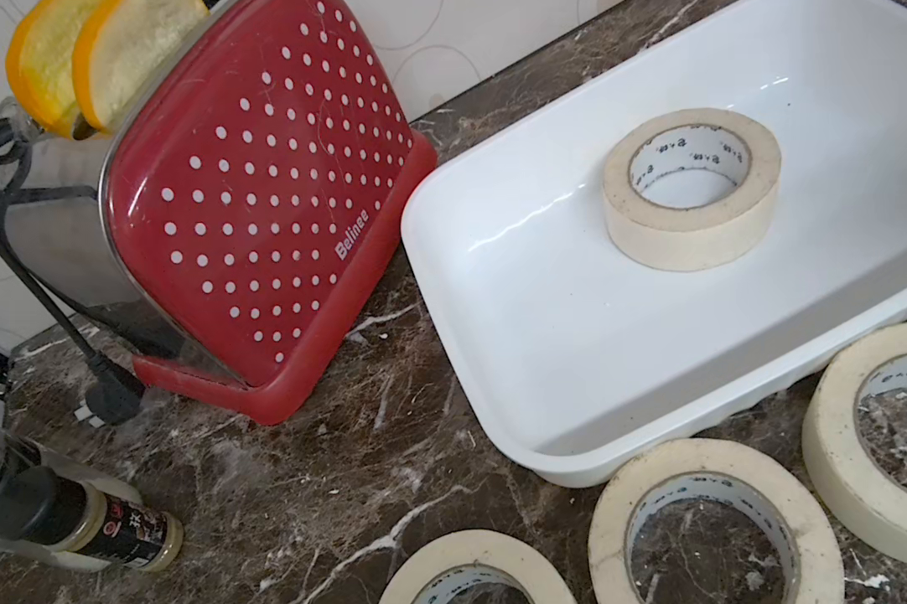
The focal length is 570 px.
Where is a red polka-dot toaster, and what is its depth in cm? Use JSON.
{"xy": [266, 167], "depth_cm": 35.4}
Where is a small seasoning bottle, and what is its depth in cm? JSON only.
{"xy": [54, 512], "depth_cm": 32.4}
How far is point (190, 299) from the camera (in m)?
0.331
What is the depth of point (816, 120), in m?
0.426
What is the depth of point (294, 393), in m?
0.401
